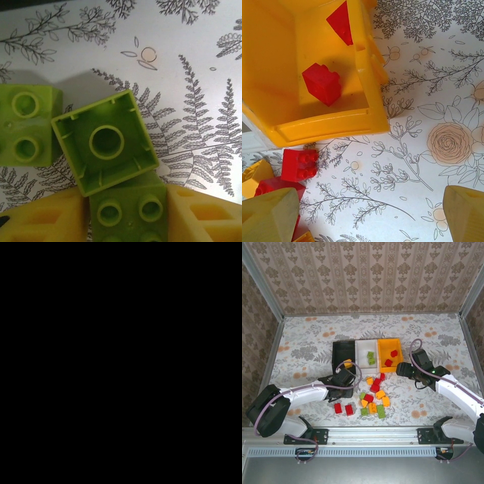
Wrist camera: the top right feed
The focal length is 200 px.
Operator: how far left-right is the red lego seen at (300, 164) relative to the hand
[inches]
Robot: 2.7 inches to the left
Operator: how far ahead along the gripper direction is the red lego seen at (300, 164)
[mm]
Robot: about 93 millimeters
